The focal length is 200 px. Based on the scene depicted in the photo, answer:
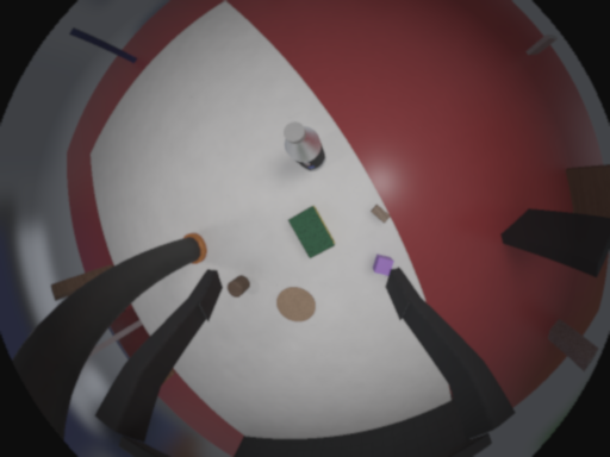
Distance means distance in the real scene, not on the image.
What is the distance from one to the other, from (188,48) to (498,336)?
2.83 m

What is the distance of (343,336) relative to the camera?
0.47m

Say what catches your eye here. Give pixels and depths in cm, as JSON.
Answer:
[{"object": "cube", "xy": [383, 264], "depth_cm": 39.4}, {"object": "bottle", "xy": [304, 146], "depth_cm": 28.0}, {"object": "cylinder", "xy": [238, 286], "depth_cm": 45.1}, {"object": "coaster", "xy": [296, 304], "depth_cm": 47.5}, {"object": "sponge", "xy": [311, 231], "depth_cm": 41.6}, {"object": "block", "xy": [380, 213], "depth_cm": 39.8}]

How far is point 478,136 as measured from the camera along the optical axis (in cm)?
90.6

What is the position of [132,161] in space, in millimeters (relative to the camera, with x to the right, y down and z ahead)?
(-665, -260, 539)

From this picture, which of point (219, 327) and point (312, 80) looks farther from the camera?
point (312, 80)

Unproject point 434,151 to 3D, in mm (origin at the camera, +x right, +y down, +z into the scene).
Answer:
(804, -478, 1000)

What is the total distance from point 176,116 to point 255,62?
299mm

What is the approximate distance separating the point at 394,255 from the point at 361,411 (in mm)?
622

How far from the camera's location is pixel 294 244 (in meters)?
0.46

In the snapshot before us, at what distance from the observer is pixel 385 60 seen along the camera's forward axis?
0.96m

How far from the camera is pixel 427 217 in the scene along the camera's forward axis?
3.491 feet

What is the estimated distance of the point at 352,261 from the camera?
0.44m

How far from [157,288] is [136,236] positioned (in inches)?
8.54

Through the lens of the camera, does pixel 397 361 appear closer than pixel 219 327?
Yes

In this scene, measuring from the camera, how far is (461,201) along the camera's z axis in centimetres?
100.2

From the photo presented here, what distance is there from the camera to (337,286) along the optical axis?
454 millimetres

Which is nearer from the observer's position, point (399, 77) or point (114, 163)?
point (114, 163)
